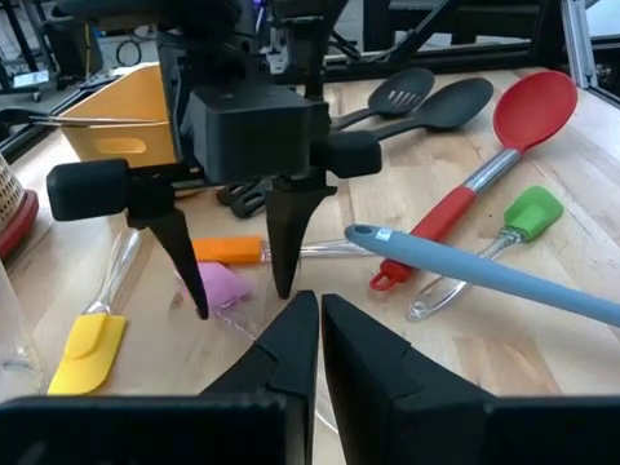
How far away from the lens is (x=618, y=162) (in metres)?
0.406

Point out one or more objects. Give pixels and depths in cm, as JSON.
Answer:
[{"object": "yellow block", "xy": [89, 351], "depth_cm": 23.3}]

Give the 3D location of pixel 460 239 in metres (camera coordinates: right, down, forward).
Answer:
(0.111, 0.005, 0.320)

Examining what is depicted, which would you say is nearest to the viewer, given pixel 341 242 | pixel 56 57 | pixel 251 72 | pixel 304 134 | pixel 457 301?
pixel 304 134

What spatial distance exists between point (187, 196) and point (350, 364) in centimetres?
34.9

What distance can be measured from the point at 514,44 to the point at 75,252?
0.710 m

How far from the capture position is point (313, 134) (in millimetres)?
236

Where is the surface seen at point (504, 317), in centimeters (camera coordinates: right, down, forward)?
(11.1, 4.9, 24.8)

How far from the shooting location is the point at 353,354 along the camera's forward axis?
0.077 m

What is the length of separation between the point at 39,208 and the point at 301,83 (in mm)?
435

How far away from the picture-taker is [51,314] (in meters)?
0.273

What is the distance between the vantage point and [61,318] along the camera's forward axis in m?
0.270

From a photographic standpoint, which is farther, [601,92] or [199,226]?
[601,92]

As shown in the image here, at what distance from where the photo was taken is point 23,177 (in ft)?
1.490

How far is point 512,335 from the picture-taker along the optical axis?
0.777 feet

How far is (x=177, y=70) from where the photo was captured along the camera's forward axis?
19.9 cm

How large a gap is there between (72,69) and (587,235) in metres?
4.990

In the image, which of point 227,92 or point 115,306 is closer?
point 227,92
